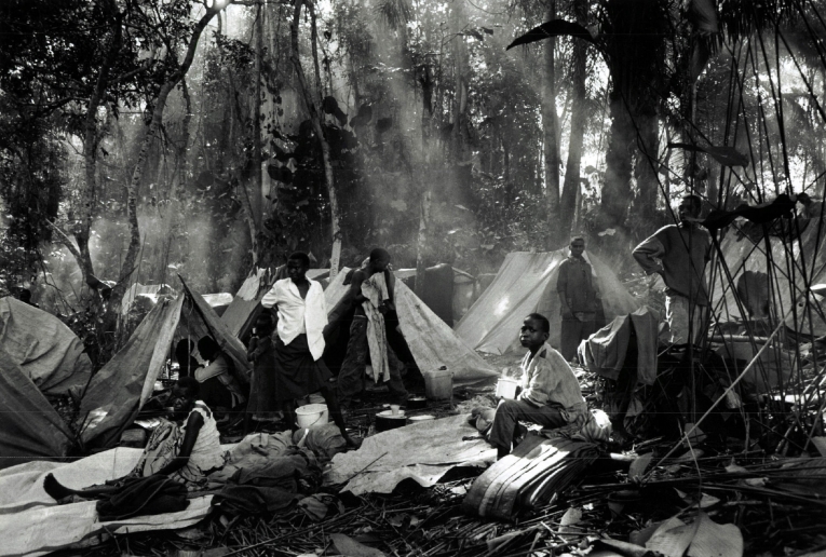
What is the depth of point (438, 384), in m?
6.34
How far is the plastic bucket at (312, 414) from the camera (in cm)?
505.1
